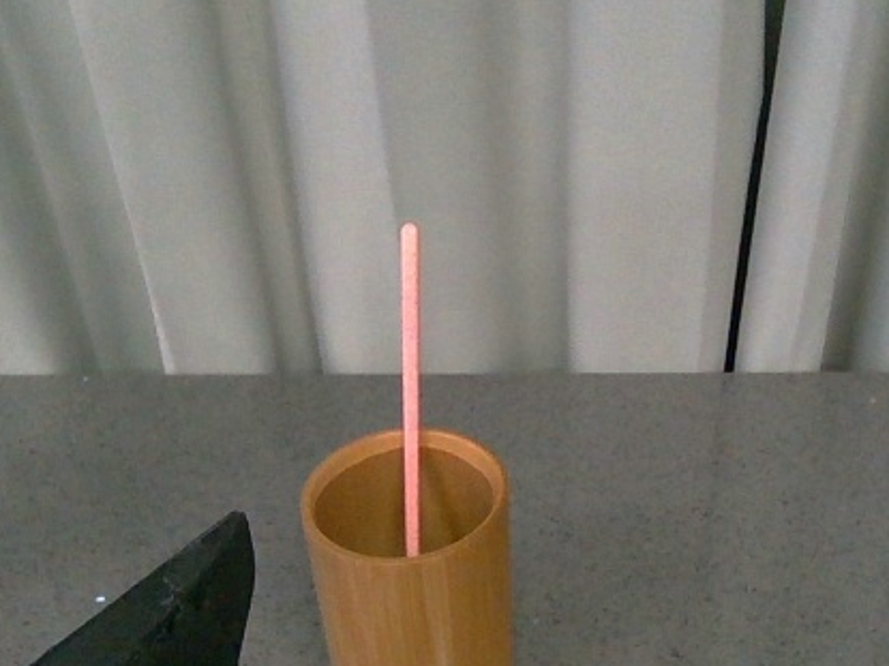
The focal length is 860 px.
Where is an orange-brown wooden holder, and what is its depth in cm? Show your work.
Pixel: (412, 645)
Opposite edges: (319, 603), (510, 598)
Span in pixels = √((510 - 319)² + (603 - 598)²) = 191 px
Real span ≈ 7.5 cm
Depth = focal length × real span / span in pixels = 860 × 7.5 / 191 = 33.8 cm
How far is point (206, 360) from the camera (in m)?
0.655
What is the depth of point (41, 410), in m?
0.617
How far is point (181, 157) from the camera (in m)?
0.565
